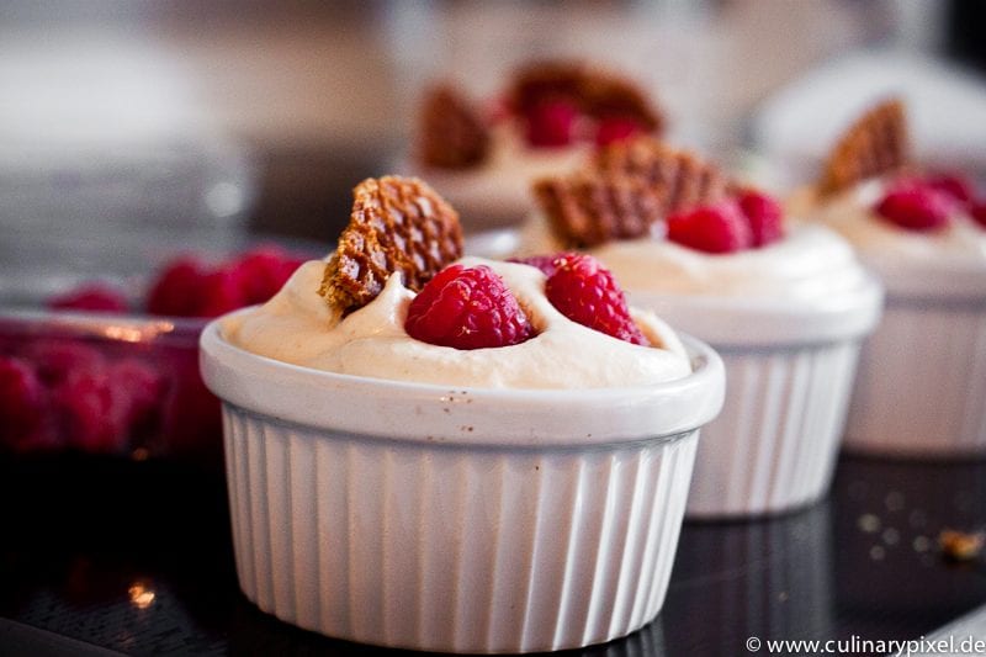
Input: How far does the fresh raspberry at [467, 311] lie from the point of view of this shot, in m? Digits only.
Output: 0.366
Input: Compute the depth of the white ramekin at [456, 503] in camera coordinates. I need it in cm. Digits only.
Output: 36.0
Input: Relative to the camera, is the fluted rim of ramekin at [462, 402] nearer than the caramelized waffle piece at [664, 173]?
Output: Yes
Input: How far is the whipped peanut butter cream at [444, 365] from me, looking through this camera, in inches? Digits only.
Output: 14.2
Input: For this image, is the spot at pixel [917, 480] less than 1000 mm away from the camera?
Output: Yes
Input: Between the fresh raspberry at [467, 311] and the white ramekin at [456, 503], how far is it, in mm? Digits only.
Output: 34
